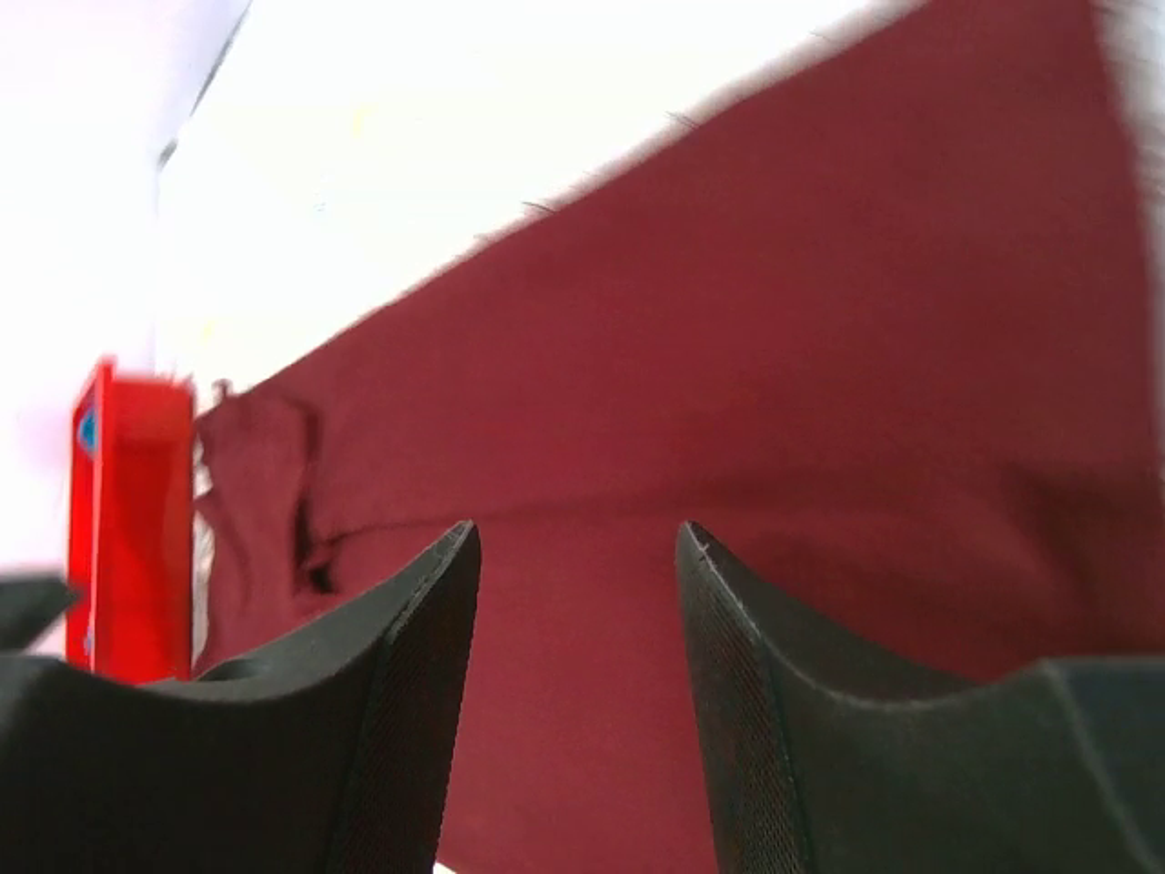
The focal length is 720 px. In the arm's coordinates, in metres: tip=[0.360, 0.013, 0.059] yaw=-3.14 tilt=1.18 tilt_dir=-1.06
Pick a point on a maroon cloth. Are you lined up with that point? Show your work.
Maroon cloth: at (840, 335)
Spot straight below the gripper: (721, 530)
Error right in the image ≈ 0.034 m
Error up in the image ≈ 0.043 m
Image right, in the arm's axes = (cos(yaw), sin(yaw)) = (cos(-3.14), sin(-3.14)) = (-1.000, -0.002)
Image up, in the arm's axes = (-sin(yaw), cos(yaw)) = (0.002, -1.000)
Move = error right × image right + error up × image up = 0.034 × (-1.000, -0.002) + 0.043 × (0.002, -1.000) = (-0.034, -0.043) m
Goal = tip + move = (0.360, 0.013) + (-0.034, -0.043) = (0.326, -0.030) m
Length of the move = √((-0.034)² + (-0.043)²) = 0.055 m
Lined up (within 0.02 m)? 0.055 ≥ 0.02, so no
